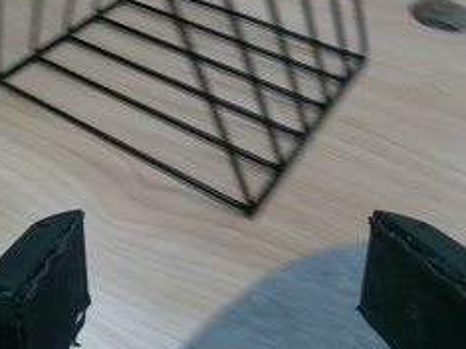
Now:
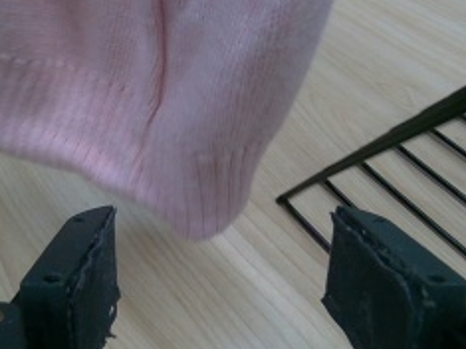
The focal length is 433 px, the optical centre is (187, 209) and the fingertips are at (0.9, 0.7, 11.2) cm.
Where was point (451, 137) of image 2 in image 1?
[150, 4]
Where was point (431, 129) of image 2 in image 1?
out of view
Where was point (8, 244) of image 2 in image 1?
out of view
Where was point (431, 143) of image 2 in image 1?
[132, 11]
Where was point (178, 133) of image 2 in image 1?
out of view
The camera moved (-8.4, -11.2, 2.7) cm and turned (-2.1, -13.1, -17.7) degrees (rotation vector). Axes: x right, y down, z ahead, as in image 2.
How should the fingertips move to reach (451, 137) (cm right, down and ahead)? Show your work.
Same point in image 1: (150, 4)
Lens distortion: small
Without the rotation = (150, 4) rotated by (2.1, 13.1, 17.7) degrees = (318, -7)
Parallax in y = -7 − 137 = -144 px
Pixels from centre = -7 − 209 = -216 px
Depth = (focal length × move down − pixels from centre × move ahead) / parallax = (433 × (-11.2) − (-216) × 2.7) / (-144) = (-4849.6 − (-583.2)) / (-144) = -4266.4 / (-144) = 29.6 cm
Right of the camera ≈ 18.2 cm
Down from the camera ≈ -5.0 cm
From the fingertips = (right, down, depth) − fingertips = (18.2, -5.0, 29.6) − (0.9, 0.7, 11.2) = (17.3, -5.7, 18.4) cm
Between the fingers? no
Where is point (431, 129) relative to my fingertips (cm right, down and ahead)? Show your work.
Same point in image 1: out of view, so can't triangulate
Depth by eye ≈ 29.1 cm
Right of the camera = (x − centre x) × depth / focal length = (431 − 187) × 29.1 / 433 = 16.4 cm
Down from the camera = (y − centre y) × depth / focal length = (129 − 209) × 29.1 / 433 = -5.4 cm
From the fingertips = (right, down, depth) − fingertips = (16.4, -5.4, 29.1) − (0.9, 0.7, 11.2) = (15.5, -6.1, 17.9) cm
Between the fingers? no
